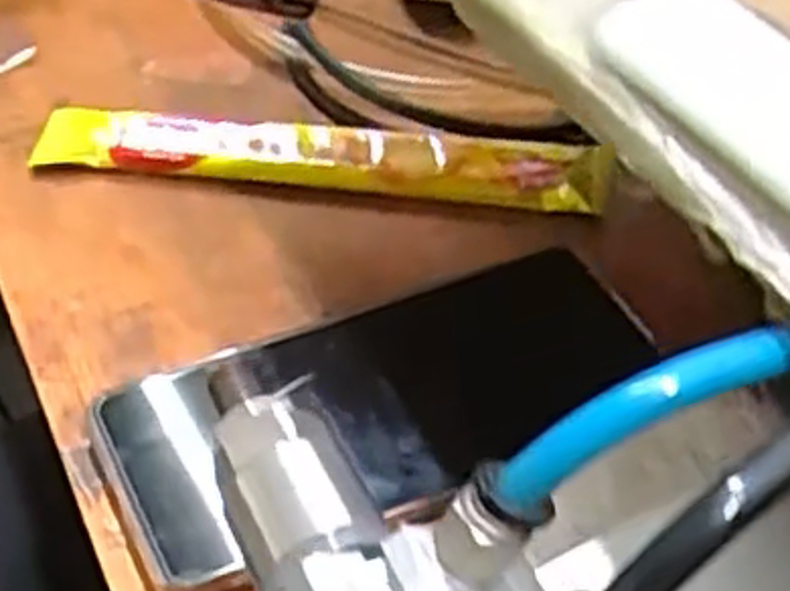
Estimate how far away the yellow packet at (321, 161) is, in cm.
41.8
